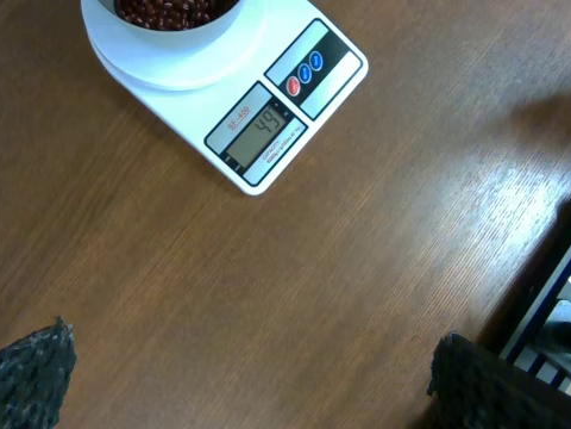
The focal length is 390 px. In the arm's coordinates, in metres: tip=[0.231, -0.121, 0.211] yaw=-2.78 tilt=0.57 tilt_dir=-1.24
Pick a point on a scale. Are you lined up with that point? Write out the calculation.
Scale: pixel (244, 87)
Spot straight below the gripper: (251, 286)
Offset right in the image ≈ -0.009 m
Offset up in the image ≈ 0.157 m
Image right, in the arm's axes = (cos(yaw), sin(yaw)) = (cos(-2.78), sin(-2.78)) = (-0.935, -0.354)
Image up, in the arm's axes = (-sin(yaw), cos(yaw)) = (0.354, -0.935)
Move = offset right × image right + offset up × image up = -0.009 × (-0.935, -0.354) + 0.157 × (0.354, -0.935) = (0.064, -0.144) m
Target = tip + move = (0.231, -0.121) + (0.064, -0.144) = (0.295, -0.265) m
Distance to move = √(0.064² + (-0.144)²) = 0.158 m
Lined up (within 0.02 m)? 0.158 ≥ 0.02, so no
